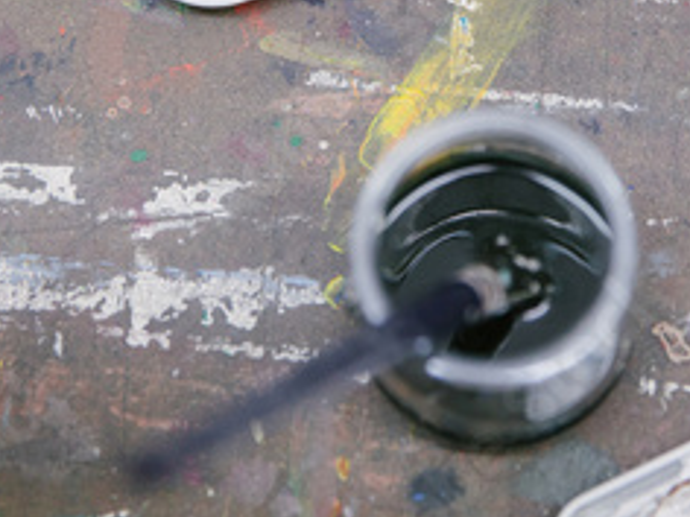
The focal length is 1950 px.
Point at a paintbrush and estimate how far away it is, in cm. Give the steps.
Position in the image: (349, 360)
Endpoints: (130, 474), (539, 287)
Span in the image = √((539 - 130)² + (474 - 287)²) = 450 px
Physical span ≈ 7.7 cm
Depth = focal length × physical span / span in the image = 1950 × 7.7 / 450 = 33.4 cm
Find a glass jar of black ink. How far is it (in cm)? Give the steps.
Position in the image: (533, 255)
Endpoints: (472, 112), (530, 439)
Span in the image = √((530 - 472)² + (439 - 112)²) = 332 px
Physical span ≈ 6.0 cm
Depth = focal length × physical span / span in the image = 1950 × 6.0 / 332 = 35.2 cm
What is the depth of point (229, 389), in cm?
36.9
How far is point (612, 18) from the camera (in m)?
0.387
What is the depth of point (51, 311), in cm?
37.2
